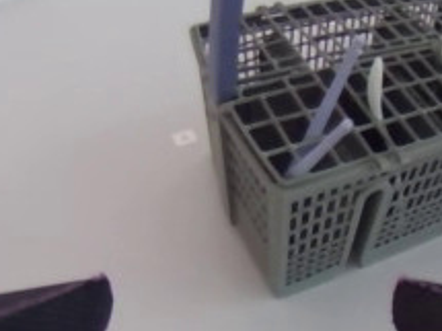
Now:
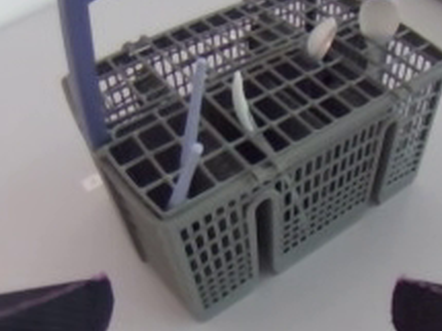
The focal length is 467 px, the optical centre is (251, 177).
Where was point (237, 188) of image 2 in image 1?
[358, 172]
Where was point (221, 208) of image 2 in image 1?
[335, 189]
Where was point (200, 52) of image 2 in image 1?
[333, 31]
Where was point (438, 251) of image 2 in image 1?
out of view
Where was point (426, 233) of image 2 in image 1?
out of view
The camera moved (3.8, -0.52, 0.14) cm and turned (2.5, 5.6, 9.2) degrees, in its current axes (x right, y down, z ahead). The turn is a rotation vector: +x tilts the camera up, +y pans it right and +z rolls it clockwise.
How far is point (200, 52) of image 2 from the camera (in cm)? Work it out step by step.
In image 1: (333, 31)
Lens distortion: too large to triangulate
Depth ≈ 30.3 cm
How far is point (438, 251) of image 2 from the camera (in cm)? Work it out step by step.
In image 1: out of view, so can't triangulate
Depth ≈ 32.1 cm
